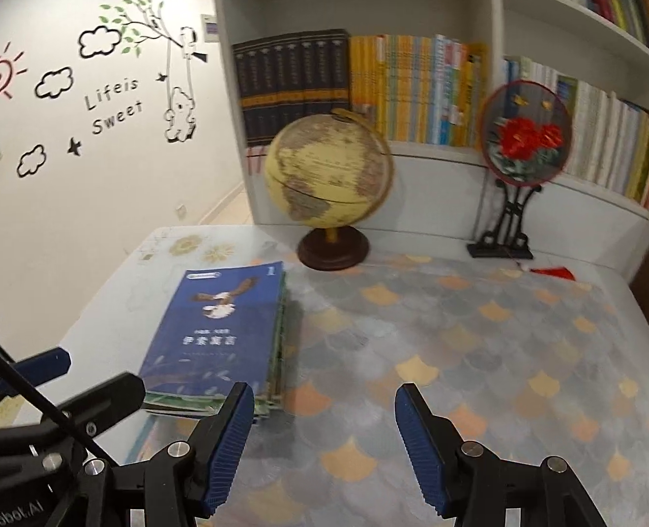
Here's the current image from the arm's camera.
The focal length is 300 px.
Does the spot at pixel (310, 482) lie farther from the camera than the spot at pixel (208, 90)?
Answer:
No
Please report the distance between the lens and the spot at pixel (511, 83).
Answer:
36.1 centimetres
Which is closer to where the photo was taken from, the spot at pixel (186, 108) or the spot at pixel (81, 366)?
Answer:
The spot at pixel (81, 366)
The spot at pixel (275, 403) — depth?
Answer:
30.7 centimetres
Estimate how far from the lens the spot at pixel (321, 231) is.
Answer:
60.6 centimetres
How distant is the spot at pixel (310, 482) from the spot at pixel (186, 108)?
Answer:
233.5 centimetres
